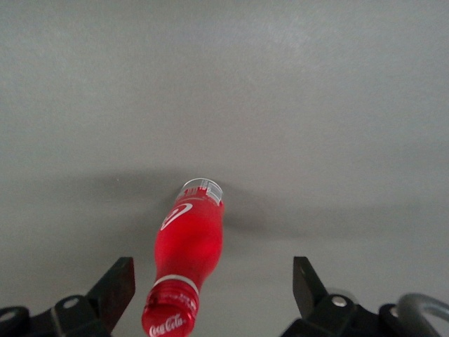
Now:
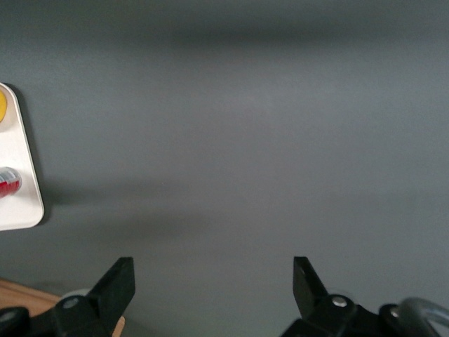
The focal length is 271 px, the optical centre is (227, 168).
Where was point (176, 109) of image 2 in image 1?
[133, 40]
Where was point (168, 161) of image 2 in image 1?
[125, 137]
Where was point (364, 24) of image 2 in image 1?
out of view
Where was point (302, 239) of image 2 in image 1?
[360, 267]
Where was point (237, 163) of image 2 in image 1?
[247, 138]
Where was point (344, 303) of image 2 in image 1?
on the gripper
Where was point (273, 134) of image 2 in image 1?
[311, 83]
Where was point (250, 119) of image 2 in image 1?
[269, 54]
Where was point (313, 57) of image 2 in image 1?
out of view
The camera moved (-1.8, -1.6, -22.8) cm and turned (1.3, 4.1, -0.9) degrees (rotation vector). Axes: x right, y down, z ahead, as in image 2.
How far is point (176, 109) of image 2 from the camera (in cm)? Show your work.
Same point in image 1: (133, 40)
Lens distortion: small
Without the rotation = (133, 40) rotated by (-1.3, -4.1, 0.9) degrees = (114, 42)
Shift in y = 42 - 109 = -67 px
Pixels from centre = 42 - 168 = -126 px
Depth = (focal length · move down - pixels from centre · move ahead) / shift = (271 · (-1.6) - (-126) · (-22.8)) / (-67) = (-433.6 - 2872.8) / (-67) = -3306.4 / (-67) = 49.3 cm
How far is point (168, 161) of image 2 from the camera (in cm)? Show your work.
Same point in image 1: (125, 137)
Lens distortion: small
Without the rotation = (125, 137) rotated by (-1.3, -4.1, 0.9) degrees = (103, 141)
Shift in x = 103 - 168 = -65 px
Pixels from centre = 103 - 227 = -124 px
Depth = (focal length · move right - pixels from centre · move ahead) / shift = (271 · (-1.8) - (-124) · (-22.8)) / (-65) = (-487.8 - 2827.2) / (-65) = -3315 / (-65) = 51.0 cm
